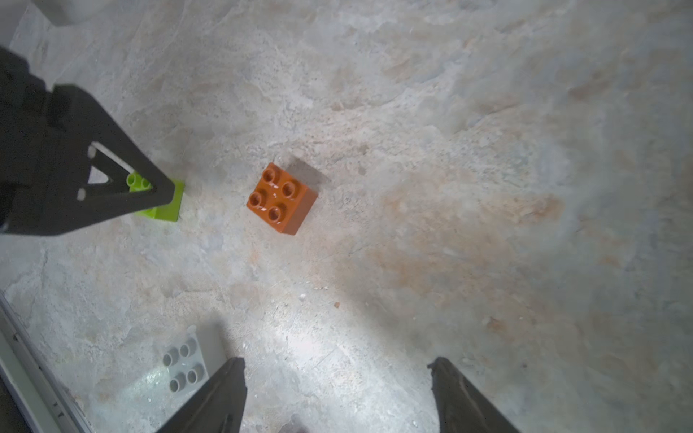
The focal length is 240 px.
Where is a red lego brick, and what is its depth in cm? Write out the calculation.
Pixel: (280, 200)
Edge pixels: (257, 185), (305, 217)
Size in the image = sqrt((305 - 257)^2 + (217 - 185)^2) = 58 px
Actual size ≈ 3.7 cm
Depth = focal length * actual size / size in the image = 240 * 3.7 / 58 = 15.3 cm
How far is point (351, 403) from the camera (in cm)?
14.8
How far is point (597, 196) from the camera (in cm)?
12.3
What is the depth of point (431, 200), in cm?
14.6
